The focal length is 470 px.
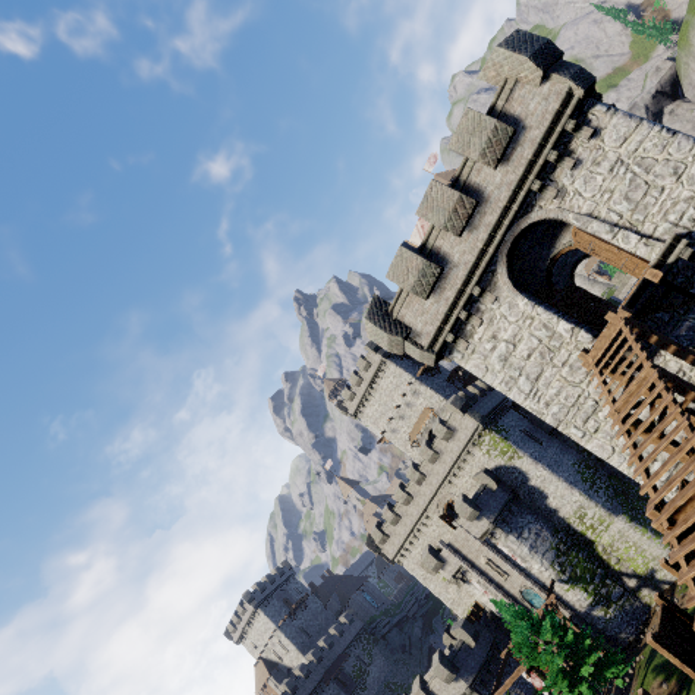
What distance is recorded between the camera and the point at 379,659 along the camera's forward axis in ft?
248

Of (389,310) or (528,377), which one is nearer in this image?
(528,377)

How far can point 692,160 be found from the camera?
13061mm

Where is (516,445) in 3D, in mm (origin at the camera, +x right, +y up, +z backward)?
(16447, -9248, -43859)

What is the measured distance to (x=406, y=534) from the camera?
50.8 meters

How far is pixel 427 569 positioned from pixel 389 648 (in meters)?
39.7

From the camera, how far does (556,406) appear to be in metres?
16.0

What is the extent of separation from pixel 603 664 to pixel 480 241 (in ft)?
91.2

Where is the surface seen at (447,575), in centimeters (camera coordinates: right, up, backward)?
(1004, -2203, -4507)

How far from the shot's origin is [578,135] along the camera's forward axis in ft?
47.5

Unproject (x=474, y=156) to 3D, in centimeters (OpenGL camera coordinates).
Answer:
(436, 645, -1545)

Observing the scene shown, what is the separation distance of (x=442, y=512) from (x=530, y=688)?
16358 mm

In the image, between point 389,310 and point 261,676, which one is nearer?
point 389,310

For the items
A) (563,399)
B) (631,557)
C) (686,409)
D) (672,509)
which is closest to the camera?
(672,509)

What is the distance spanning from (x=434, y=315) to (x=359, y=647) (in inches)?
3019

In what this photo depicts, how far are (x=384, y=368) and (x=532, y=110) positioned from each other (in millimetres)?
48727

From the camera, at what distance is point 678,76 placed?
65475 millimetres

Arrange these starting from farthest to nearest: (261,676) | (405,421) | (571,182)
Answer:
(261,676) > (405,421) > (571,182)

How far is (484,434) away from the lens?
45009 mm

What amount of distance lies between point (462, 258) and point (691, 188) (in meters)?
7.06

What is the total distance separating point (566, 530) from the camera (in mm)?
41932

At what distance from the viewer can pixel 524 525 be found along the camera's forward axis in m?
41.9

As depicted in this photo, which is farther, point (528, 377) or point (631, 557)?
point (631, 557)
